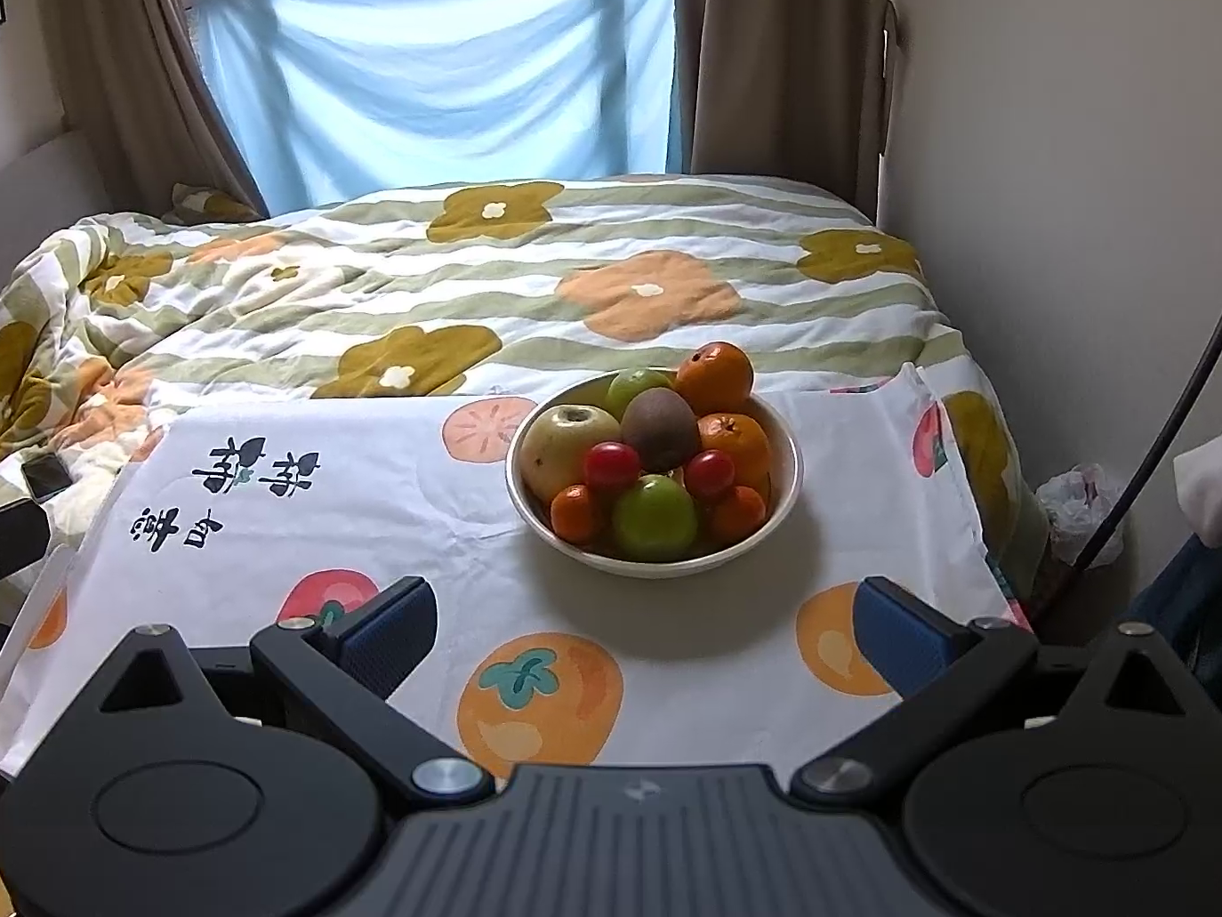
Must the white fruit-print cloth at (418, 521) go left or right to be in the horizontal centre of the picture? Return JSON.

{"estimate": "right"}

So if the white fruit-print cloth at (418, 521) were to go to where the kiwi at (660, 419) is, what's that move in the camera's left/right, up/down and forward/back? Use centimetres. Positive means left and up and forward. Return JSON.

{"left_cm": -16.9, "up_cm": 7.2, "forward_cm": -2.6}

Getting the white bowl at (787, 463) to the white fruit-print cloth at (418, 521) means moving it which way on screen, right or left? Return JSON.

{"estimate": "left"}

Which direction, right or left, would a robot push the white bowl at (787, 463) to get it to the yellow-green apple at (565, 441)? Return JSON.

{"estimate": "left"}

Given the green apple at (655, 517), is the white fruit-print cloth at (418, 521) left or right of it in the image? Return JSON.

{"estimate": "left"}

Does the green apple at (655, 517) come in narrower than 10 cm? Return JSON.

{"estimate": true}

